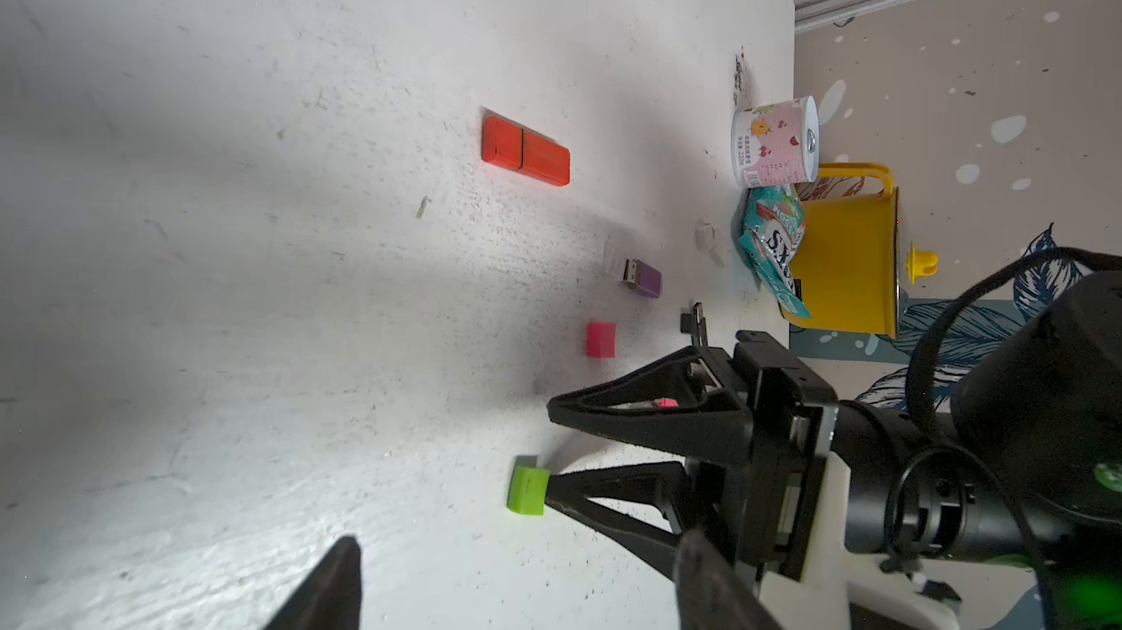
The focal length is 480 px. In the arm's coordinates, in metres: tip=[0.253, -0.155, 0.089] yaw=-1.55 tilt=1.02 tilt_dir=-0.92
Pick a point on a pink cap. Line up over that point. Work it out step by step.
Pink cap: at (601, 339)
Going straight down, the gripper lands at: (313, 474)
Gap right in the picture ~ 0.155 m
Gap up in the picture ~ 0.030 m
Picture right, in the arm's axes = (cos(yaw), sin(yaw)) = (cos(-1.55), sin(-1.55)) = (0.021, -1.000)
Picture up, in the arm's axes = (-sin(yaw), cos(yaw)) = (1.000, 0.021)
Move = gap right * picture right + gap up * picture up = 0.155 * (0.021, -1.000) + 0.030 * (1.000, 0.021) = (0.033, -0.154) m
Goal = tip + move = (0.253, -0.155) + (0.033, -0.154) = (0.286, -0.309) m
Length of the move = sqrt(0.033**2 + (-0.154)**2) = 0.157 m
Lined up before moving (within 0.02 m)? 0.157 >= 0.02, so no
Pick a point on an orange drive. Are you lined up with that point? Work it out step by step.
Orange drive: at (533, 151)
Going straight down, the gripper lands at: (313, 474)
Gap right in the picture ~ 0.090 m
Gap up in the picture ~ 0.109 m
Picture right, in the arm's axes = (cos(yaw), sin(yaw)) = (cos(-1.55), sin(-1.55)) = (0.021, -1.000)
Picture up, in the arm's axes = (-sin(yaw), cos(yaw)) = (1.000, 0.021)
Move = gap right * picture right + gap up * picture up = 0.090 * (0.021, -1.000) + 0.109 * (1.000, 0.021) = (0.111, -0.088) m
Goal = tip + move = (0.253, -0.155) + (0.111, -0.088) = (0.364, -0.243) m
Length of the move = sqrt(0.111**2 + (-0.088)**2) = 0.142 m
Lined up (within 0.02 m)? 0.142 >= 0.02, so no
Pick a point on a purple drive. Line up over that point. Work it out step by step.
Purple drive: at (643, 278)
Going straight down, the gripper lands at: (313, 474)
Gap right in the picture ~ 0.207 m
Gap up in the picture ~ 0.062 m
Picture right, in the arm's axes = (cos(yaw), sin(yaw)) = (cos(-1.55), sin(-1.55)) = (0.021, -1.000)
Picture up, in the arm's axes = (-sin(yaw), cos(yaw)) = (1.000, 0.021)
Move = gap right * picture right + gap up * picture up = 0.207 * (0.021, -1.000) + 0.062 * (1.000, 0.021) = (0.066, -0.206) m
Goal = tip + move = (0.253, -0.155) + (0.066, -0.206) = (0.319, -0.361) m
Length of the move = sqrt(0.066**2 + (-0.206)**2) = 0.216 m
Lined up before moving (within 0.02 m)? 0.216 >= 0.02, so no
